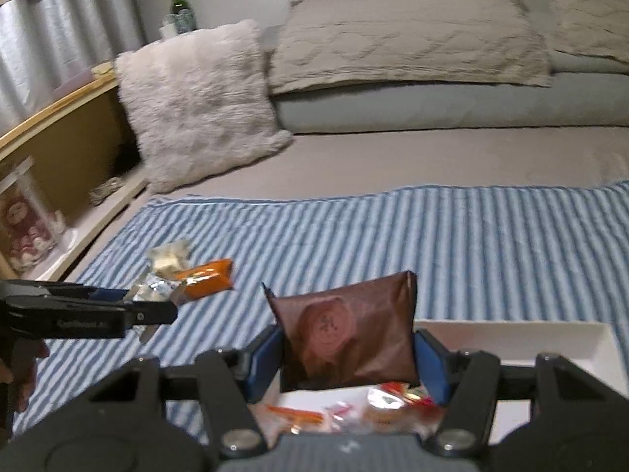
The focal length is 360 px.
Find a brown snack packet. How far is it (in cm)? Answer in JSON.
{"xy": [349, 330], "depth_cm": 12.9}
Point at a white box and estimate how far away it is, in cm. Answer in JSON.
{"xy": [544, 339], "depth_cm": 31.6}
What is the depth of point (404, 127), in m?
0.856
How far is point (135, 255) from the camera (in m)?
0.571
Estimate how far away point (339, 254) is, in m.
0.513
